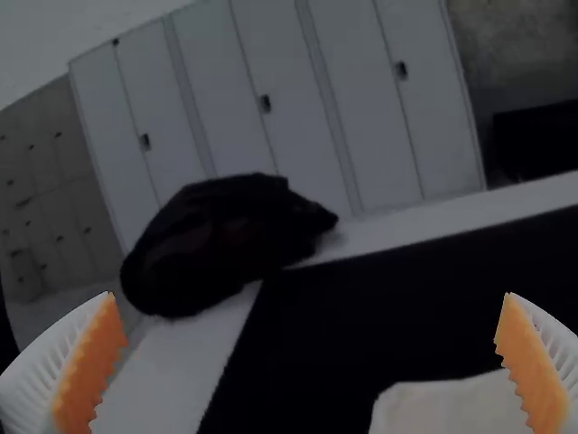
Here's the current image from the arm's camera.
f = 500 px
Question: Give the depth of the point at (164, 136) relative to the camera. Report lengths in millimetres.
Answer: Looks like 3695 mm.

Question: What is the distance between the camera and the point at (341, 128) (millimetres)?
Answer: Looks like 3543 mm.

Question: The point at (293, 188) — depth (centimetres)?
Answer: That's 374.3 cm.

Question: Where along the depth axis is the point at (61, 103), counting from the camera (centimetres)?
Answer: The point at (61, 103) sits about 363.9 cm away.

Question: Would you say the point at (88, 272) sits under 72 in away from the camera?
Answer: No

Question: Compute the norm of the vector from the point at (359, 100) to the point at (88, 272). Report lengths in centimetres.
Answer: They're about 284.6 cm apart.

